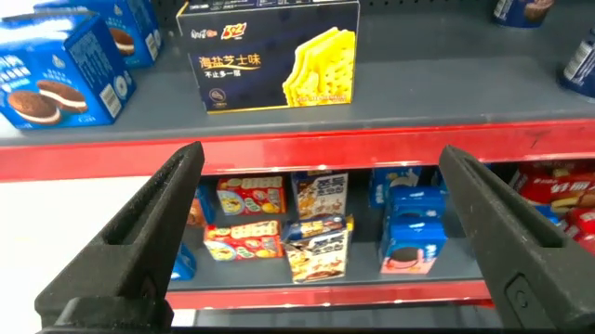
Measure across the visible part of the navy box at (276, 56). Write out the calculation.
Actual span: about 15.4 cm
Endpoints: (189, 56), (354, 56)
Span in the image = 354 - 189 = 165 px
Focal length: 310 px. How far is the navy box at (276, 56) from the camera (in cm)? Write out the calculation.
Depth = focal length * actual span / span in the image = 310 * 15.4 / 165 = 28.9 cm
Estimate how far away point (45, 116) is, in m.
0.308
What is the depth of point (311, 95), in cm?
31.7
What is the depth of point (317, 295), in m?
0.603
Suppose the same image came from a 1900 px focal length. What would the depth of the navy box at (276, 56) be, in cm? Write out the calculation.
Depth = focal length * actual span / span in the image = 1900 * 15.4 / 165 = 177.3 cm
